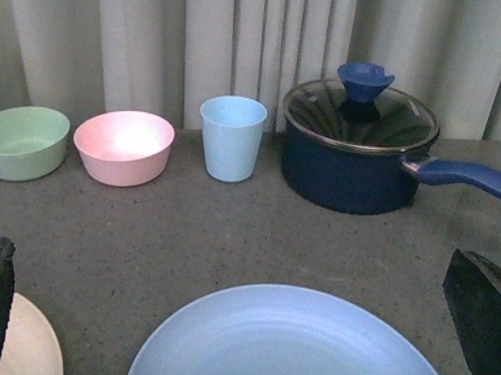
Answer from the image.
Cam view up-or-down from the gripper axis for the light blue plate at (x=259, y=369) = down
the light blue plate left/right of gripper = right
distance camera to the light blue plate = 38.6 cm
